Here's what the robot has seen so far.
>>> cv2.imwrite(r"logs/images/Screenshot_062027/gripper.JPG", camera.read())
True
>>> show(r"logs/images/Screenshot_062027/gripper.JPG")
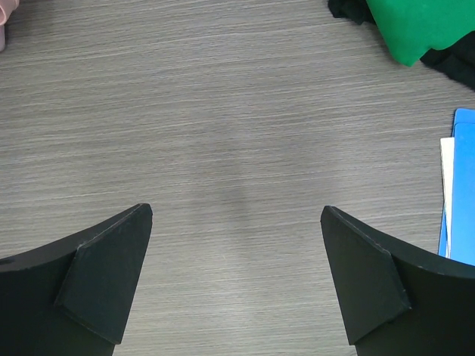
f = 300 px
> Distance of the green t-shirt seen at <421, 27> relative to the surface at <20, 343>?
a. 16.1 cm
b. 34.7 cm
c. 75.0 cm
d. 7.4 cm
b
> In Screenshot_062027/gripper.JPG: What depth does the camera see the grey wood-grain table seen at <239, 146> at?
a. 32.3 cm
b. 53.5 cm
a
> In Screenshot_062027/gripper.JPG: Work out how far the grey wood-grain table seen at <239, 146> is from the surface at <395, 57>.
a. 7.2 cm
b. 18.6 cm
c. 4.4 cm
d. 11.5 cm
b
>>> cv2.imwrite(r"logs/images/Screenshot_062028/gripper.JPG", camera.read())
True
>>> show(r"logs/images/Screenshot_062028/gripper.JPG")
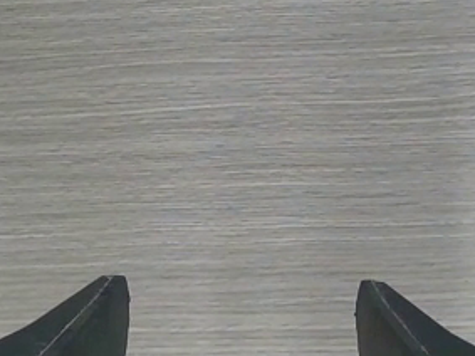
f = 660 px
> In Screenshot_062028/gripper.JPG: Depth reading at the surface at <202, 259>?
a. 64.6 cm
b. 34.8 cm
b
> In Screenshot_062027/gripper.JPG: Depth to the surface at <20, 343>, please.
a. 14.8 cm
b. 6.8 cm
b
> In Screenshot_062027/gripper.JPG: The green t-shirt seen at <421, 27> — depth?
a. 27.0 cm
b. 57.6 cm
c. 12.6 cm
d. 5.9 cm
a
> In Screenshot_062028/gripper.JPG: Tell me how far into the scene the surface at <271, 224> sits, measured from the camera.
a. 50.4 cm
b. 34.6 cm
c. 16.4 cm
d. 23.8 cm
b
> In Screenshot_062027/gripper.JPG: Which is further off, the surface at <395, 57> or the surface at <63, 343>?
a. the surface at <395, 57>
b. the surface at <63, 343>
a
